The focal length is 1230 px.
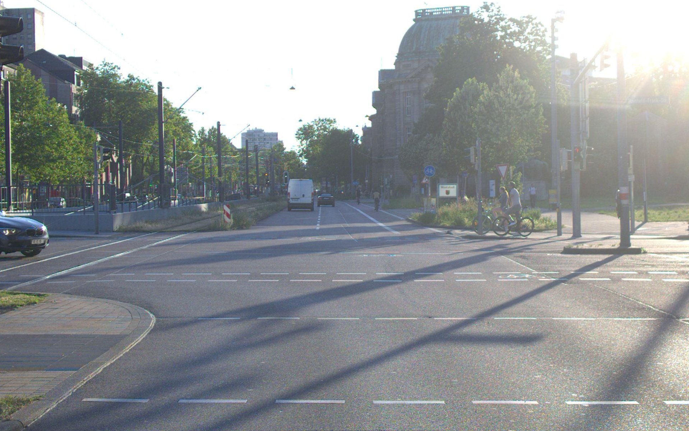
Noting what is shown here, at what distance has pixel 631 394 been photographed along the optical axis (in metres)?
9.49

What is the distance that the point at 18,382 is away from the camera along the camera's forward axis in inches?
386

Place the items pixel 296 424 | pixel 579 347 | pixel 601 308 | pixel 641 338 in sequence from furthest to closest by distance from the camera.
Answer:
pixel 601 308 > pixel 641 338 > pixel 579 347 > pixel 296 424

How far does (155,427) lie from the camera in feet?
26.3

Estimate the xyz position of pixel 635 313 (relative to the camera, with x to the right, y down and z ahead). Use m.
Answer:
(3.74, 1.25, 15.85)

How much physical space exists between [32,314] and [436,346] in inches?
224

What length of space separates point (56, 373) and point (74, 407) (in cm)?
171

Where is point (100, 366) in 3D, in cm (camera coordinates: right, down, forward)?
(-212, 130, 1072)

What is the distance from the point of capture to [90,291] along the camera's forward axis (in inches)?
756

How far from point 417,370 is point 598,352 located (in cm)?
227

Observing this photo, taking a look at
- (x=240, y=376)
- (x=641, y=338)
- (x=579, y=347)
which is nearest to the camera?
(x=240, y=376)

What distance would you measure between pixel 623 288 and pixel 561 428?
11742mm

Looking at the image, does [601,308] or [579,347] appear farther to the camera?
[601,308]

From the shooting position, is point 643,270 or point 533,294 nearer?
point 533,294

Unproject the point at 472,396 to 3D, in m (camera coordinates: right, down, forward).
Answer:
(0.97, 1.36, 9.34)

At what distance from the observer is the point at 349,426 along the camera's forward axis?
322 inches

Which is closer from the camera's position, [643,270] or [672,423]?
[672,423]

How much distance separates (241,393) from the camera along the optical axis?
30.6 feet

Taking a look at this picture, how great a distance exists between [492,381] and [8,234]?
69.0ft

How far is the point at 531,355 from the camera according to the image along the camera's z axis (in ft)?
38.3

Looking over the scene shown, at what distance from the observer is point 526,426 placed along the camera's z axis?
8217 mm

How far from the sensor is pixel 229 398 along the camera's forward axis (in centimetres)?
920

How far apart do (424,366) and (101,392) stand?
118 inches
